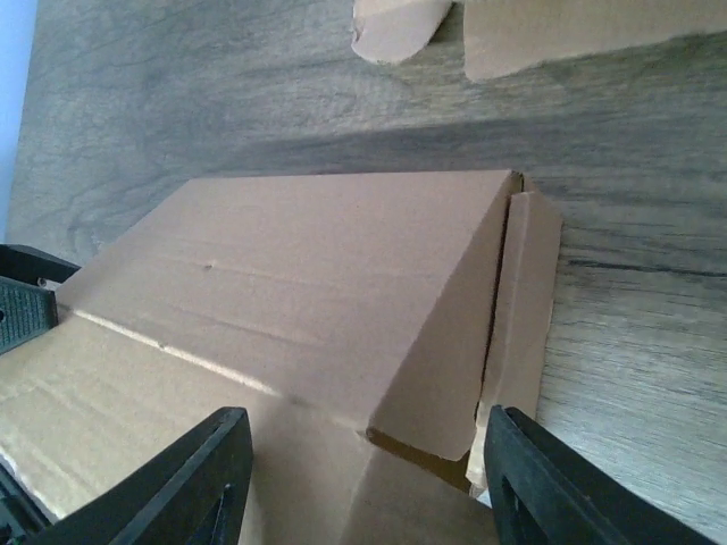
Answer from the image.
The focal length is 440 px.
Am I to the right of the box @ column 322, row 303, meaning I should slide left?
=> yes
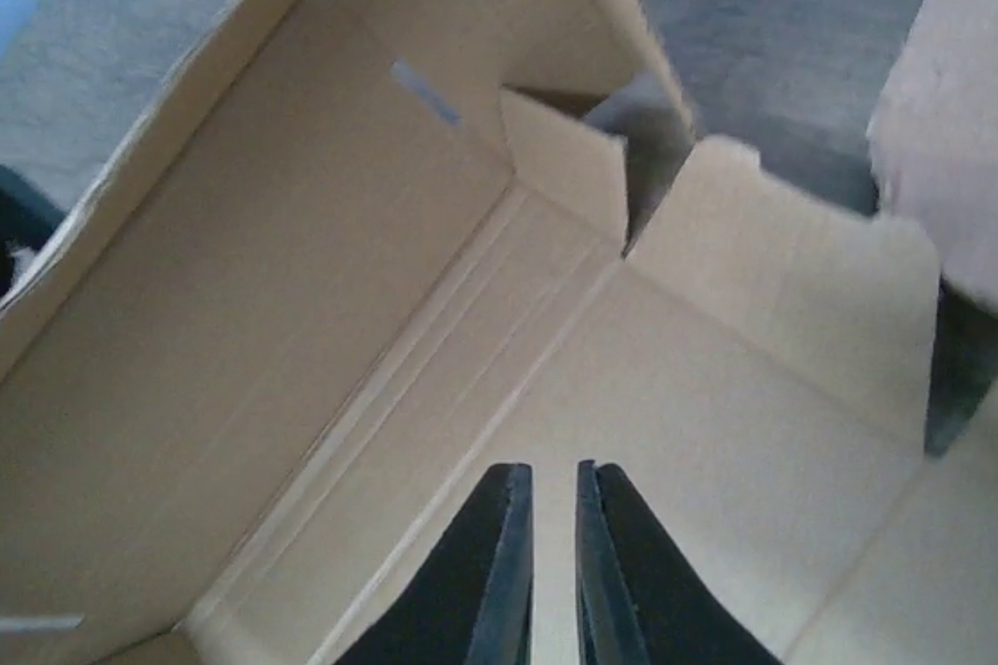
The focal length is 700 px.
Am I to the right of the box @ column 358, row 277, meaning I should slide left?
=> yes
